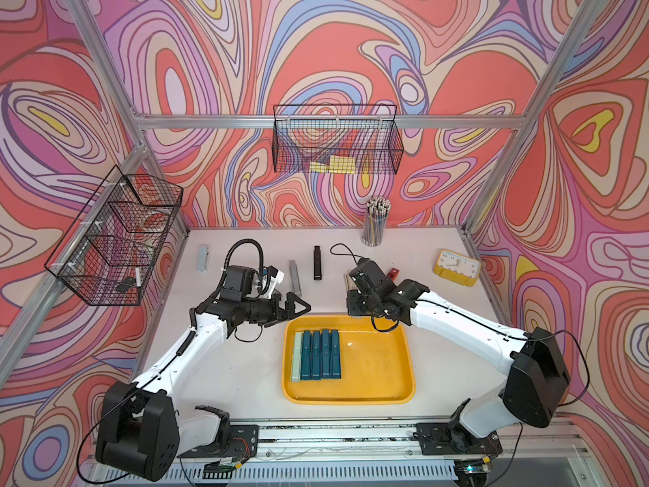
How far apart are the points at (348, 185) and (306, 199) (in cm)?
17.1
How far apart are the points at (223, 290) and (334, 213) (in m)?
0.687
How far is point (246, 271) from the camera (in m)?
0.666
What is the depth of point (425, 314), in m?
0.543
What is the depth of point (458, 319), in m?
0.512
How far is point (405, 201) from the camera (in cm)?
119.1
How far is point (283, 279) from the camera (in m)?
0.778
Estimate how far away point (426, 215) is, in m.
1.243
